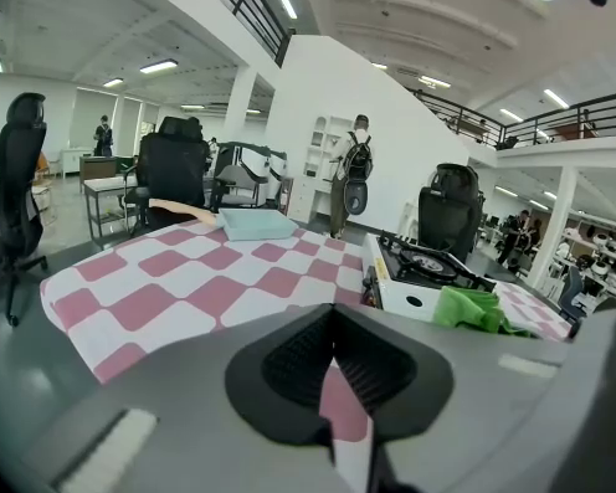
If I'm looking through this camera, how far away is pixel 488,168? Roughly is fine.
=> The camera is separated from pixel 488,168 by 353 centimetres.
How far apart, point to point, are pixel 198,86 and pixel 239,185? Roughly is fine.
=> Between pixel 198,86 and pixel 239,185, the distance is 417 centimetres.
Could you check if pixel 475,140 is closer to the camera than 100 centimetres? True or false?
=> false
